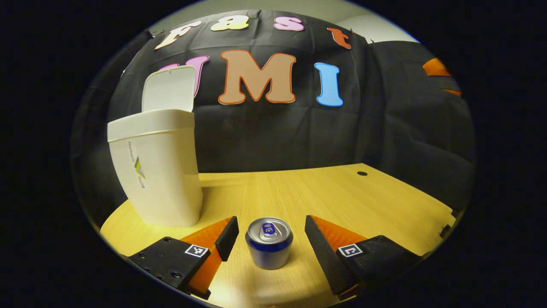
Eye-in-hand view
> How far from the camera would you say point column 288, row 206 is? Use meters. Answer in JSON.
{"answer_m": 0.337}
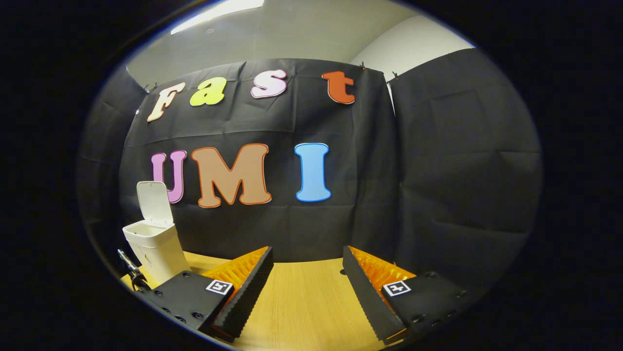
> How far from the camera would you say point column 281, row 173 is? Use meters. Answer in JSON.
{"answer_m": 0.678}
